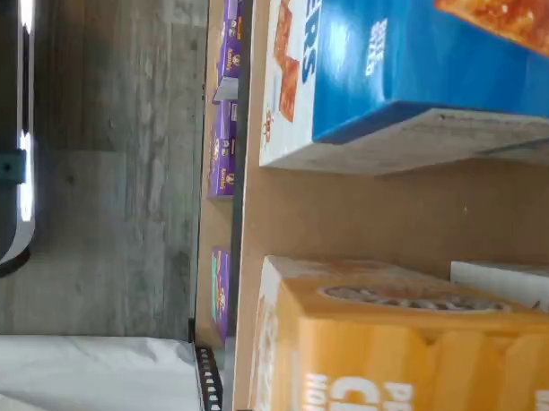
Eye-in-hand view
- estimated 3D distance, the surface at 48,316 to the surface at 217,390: 44 centimetres
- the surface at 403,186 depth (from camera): 35 centimetres
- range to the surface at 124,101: 103 centimetres
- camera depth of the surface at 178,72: 105 centimetres
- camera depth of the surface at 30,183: 71 centimetres
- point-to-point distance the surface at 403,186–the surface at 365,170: 6 centimetres
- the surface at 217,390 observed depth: 73 centimetres
